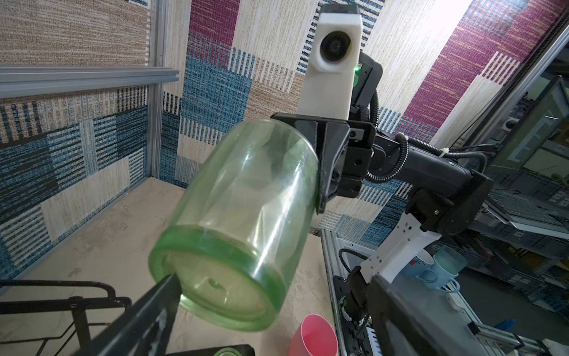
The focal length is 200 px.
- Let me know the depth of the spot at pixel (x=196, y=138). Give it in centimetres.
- 73.1 cm
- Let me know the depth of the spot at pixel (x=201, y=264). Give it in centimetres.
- 8.0 cm
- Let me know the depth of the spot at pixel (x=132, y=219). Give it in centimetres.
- 59.0 cm
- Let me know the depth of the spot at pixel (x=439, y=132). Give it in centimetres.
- 64.2 cm
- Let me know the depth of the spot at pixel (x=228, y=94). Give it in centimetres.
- 64.9 cm
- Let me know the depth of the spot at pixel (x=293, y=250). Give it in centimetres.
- 9.5 cm
